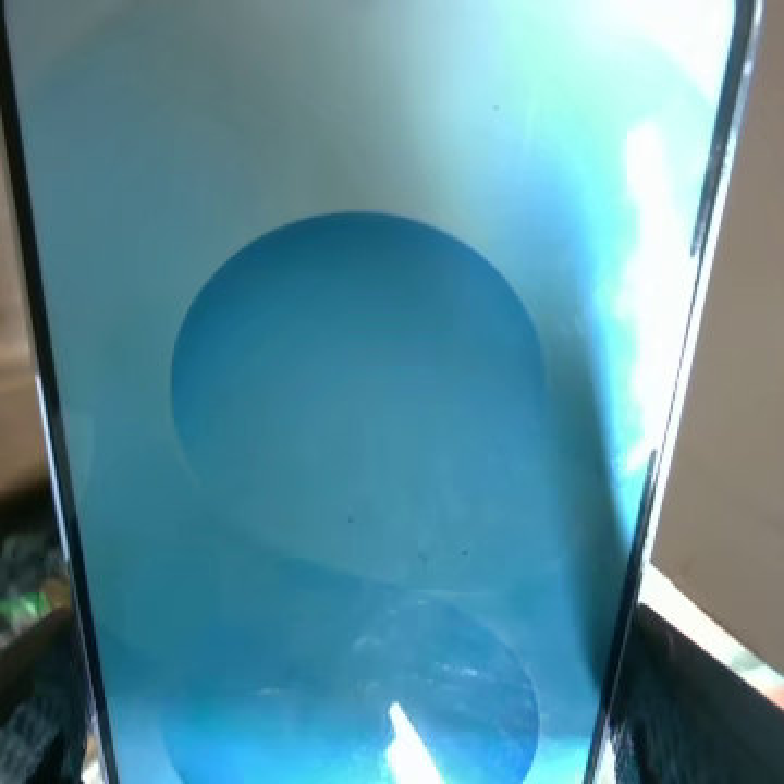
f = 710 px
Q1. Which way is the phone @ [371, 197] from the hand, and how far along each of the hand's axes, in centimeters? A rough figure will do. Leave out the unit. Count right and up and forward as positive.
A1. (+0, +6, +0)

